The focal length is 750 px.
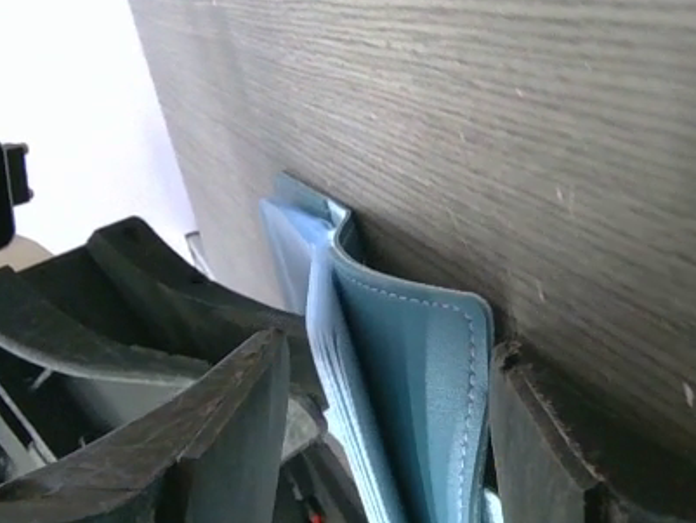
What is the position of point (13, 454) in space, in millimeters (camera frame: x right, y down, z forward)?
(-106, 61, 245)

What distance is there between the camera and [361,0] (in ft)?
0.52

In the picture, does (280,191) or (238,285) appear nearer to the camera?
(280,191)

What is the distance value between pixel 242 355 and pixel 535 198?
0.06m

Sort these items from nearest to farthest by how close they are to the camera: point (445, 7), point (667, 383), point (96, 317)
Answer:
point (667, 383)
point (445, 7)
point (96, 317)

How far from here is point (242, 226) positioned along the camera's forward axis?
1.293 feet

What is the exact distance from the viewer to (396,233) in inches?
7.35

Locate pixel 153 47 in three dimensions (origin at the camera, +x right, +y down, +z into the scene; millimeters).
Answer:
(-118, -131, 469)

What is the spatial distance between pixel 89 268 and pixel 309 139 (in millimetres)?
99

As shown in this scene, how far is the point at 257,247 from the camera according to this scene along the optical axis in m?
0.37

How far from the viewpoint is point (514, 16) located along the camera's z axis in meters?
0.11

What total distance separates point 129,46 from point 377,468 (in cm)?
49.4

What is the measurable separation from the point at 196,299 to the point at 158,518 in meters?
0.19

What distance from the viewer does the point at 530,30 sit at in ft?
0.35

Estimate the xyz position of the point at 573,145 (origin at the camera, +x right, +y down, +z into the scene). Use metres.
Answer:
(0.033, -0.017, 0.106)

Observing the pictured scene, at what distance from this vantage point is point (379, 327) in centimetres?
16.9

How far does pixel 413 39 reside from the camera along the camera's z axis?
0.465ft

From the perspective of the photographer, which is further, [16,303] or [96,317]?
[96,317]

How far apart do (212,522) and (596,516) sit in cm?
4.6

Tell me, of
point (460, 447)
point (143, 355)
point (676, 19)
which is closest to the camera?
point (676, 19)

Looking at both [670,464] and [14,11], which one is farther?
[14,11]

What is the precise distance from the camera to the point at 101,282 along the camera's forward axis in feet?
0.89

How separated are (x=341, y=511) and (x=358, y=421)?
0.20m
